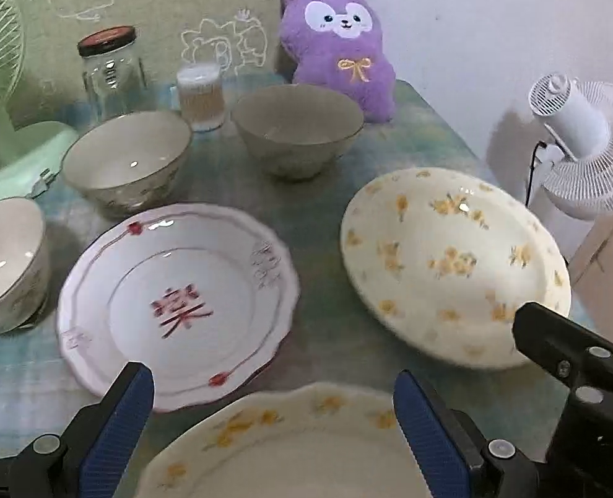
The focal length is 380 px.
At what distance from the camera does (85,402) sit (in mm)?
216

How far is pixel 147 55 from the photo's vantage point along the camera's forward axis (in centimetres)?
46.6

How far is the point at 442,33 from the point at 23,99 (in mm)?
684

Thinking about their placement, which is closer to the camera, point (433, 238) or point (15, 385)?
point (15, 385)

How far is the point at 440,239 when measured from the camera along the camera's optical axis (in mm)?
326

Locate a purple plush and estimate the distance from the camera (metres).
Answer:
[342, 45], 0.413 metres

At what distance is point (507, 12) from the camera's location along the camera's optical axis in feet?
1.695

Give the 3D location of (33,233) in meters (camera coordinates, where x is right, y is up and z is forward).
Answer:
(-0.215, 0.015, 0.245)

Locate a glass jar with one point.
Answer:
(111, 73)

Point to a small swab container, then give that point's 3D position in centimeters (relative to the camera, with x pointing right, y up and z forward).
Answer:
(200,98), at (-12.1, 17.8, 40.9)

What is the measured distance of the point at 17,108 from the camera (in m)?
0.443

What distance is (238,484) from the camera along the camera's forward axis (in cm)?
18.1

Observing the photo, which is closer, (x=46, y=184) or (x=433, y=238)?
(x=433, y=238)

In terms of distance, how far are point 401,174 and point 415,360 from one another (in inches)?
6.74

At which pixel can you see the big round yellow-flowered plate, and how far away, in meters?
[447, 262], 0.312 meters

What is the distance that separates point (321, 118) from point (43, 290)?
30.8 centimetres

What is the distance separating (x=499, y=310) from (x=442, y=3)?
1.644ft

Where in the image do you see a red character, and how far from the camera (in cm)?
(175,299), 27.3 cm

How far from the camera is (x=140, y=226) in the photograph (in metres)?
0.291

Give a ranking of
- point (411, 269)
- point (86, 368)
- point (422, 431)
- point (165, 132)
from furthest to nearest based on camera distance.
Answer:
point (165, 132)
point (411, 269)
point (86, 368)
point (422, 431)

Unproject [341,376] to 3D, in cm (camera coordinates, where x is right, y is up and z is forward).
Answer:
(2.5, -8.5, 24.6)

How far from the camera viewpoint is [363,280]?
0.859 feet
